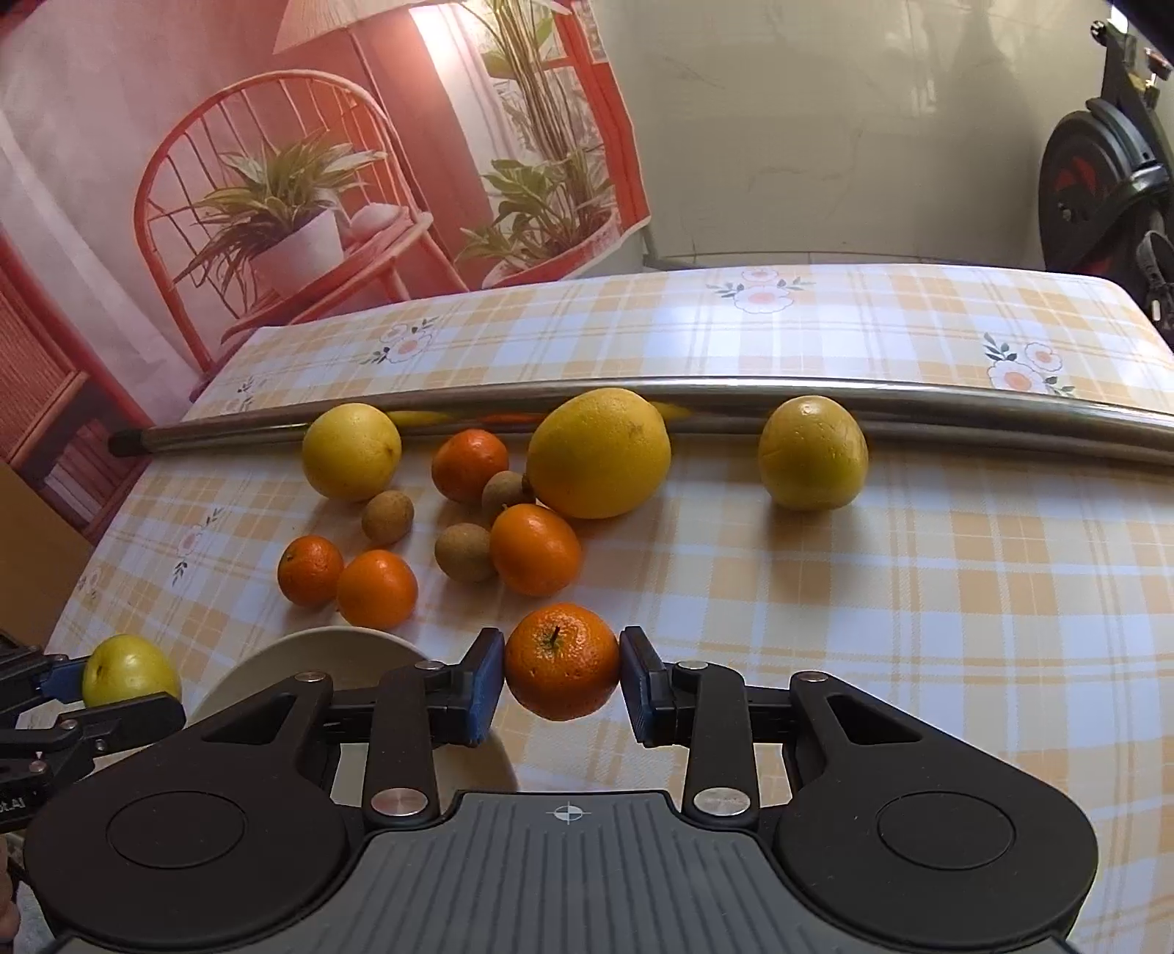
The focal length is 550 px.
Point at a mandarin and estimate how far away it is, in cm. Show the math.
Location: (563, 660)
Edge pixels: (562, 603), (562, 721)
Span in the image = 721 - 603 = 118 px
Physical span: about 2.9 cm
Depth = focal length * physical span / span in the image = 550 * 2.9 / 118 = 13.5 cm
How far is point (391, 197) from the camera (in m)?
0.715
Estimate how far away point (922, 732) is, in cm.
6.4
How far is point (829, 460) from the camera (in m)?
0.189
